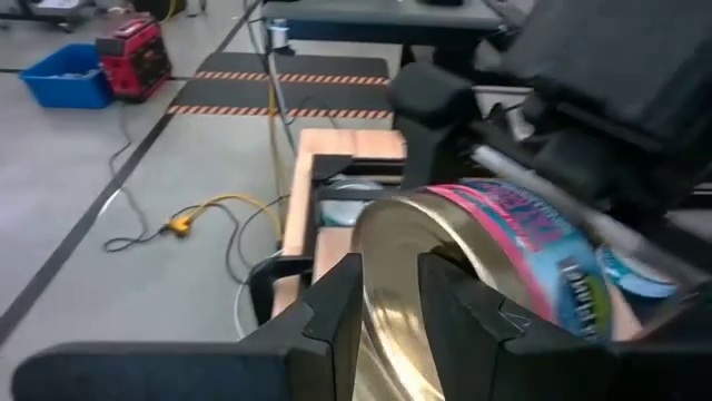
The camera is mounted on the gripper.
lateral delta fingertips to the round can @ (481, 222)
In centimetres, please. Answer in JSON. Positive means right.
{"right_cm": 2}
